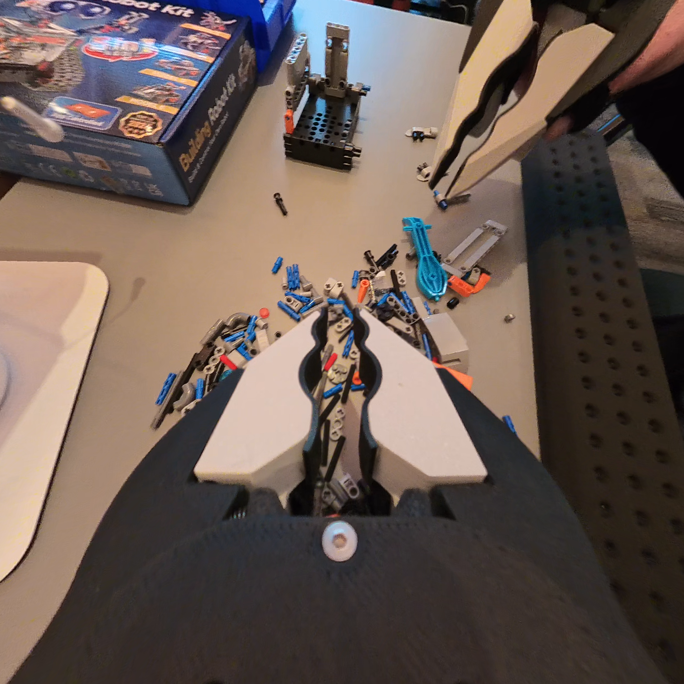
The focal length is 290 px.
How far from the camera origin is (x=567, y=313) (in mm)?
245

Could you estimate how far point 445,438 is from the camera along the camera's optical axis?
7.2cm

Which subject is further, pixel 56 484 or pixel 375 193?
pixel 375 193

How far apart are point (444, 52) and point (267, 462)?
609 millimetres

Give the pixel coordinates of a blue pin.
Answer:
[442,197]

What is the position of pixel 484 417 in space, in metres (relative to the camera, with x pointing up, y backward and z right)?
(-0.020, -0.077, 0.038)

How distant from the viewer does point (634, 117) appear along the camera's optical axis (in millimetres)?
241

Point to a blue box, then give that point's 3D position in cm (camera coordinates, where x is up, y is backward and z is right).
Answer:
(129,92), at (21.2, -24.4, -18.0)

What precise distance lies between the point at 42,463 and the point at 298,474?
21.9 centimetres

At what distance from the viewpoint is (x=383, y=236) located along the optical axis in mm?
285

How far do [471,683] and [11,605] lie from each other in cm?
25.8

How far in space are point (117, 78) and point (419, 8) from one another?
9.041 feet

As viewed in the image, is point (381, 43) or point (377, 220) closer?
point (377, 220)

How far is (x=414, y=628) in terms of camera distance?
0.132 ft

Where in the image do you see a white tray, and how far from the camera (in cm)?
(37, 351), 21.1 cm

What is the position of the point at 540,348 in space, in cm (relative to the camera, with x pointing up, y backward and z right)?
(-0.5, -24.3, 16.8)

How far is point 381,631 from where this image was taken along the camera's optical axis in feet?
0.131

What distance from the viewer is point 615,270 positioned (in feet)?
0.875

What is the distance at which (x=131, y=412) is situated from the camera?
20.4cm

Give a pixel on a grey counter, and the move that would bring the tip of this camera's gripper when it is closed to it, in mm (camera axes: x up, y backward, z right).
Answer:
(185, 237), offset (81, -114, -145)

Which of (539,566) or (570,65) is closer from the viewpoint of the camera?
(539,566)
